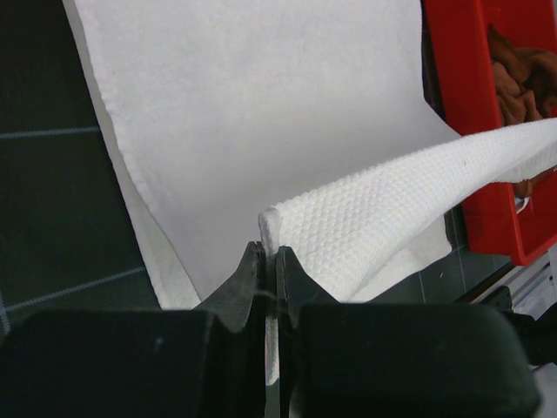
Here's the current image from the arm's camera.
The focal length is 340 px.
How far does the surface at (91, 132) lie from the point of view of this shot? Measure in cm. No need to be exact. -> 25 centimeters
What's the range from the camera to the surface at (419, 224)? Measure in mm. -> 214 millimeters
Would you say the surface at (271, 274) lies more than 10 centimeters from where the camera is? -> yes
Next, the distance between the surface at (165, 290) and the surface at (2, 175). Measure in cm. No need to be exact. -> 13 centimeters
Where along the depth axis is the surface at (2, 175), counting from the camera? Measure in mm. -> 215 millimeters
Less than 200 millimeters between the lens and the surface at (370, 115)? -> no
